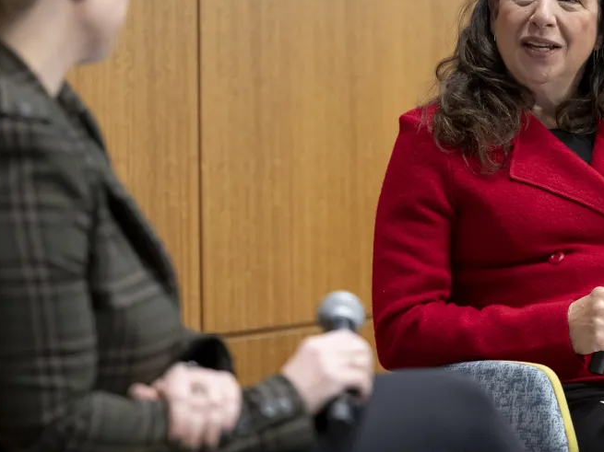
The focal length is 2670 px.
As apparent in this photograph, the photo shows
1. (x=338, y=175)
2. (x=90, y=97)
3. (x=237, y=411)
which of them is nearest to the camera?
(x=237, y=411)

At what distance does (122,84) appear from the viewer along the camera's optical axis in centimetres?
547

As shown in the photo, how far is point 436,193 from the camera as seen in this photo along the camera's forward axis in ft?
14.9

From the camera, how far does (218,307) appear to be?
19.2 ft

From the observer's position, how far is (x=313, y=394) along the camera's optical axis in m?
2.85

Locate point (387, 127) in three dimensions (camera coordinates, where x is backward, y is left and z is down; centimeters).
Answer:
(-649, -21, -24)

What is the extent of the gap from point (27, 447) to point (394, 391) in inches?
22.9

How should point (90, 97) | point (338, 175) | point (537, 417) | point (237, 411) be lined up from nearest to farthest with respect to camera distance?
point (237, 411)
point (537, 417)
point (90, 97)
point (338, 175)

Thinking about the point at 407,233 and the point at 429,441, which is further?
the point at 407,233

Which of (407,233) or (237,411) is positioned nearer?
(237,411)

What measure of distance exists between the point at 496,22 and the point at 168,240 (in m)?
1.13

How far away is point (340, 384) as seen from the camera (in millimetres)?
2872

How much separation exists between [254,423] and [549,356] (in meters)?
1.67

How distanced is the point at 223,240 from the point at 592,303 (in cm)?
180

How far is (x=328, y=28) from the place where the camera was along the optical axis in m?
6.22

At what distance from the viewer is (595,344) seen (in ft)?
13.6

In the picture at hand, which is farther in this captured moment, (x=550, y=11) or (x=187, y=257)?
(x=187, y=257)

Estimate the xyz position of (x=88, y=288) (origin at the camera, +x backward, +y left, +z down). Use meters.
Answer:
(-2.75, 0.22, 0.06)

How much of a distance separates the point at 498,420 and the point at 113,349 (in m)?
0.49

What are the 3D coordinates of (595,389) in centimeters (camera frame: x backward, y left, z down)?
(-440, -48, 27)

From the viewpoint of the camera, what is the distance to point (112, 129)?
5448 millimetres

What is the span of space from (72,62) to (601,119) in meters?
2.10

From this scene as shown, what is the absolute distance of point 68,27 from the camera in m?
2.86
